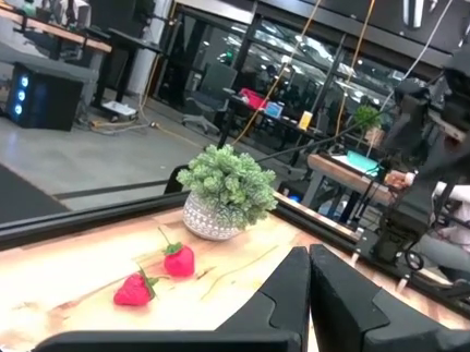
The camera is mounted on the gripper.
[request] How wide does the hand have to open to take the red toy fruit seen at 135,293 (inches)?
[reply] Looks like 1.2 inches.
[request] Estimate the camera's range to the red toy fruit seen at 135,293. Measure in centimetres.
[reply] It's 34.6 centimetres away.
